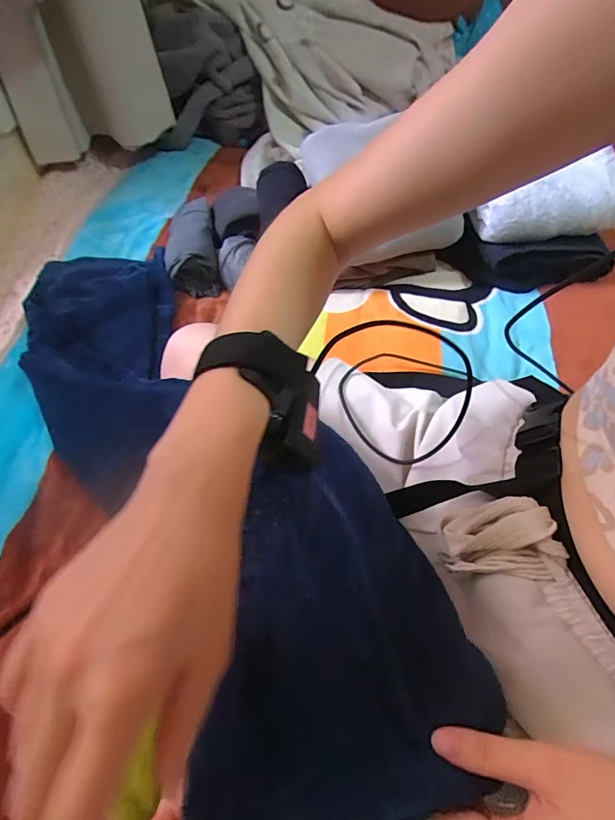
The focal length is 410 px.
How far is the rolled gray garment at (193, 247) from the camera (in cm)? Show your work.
Endpoints: (186, 202), (201, 298)
Actual size ≈ 18.4 cm
Size in pixels = √((201 − 186)² + (298 − 202)²) = 97 px
Distance = focal length × actual size ÷ size in pixels = 410 × 18.4 ÷ 97 = 77.8 cm
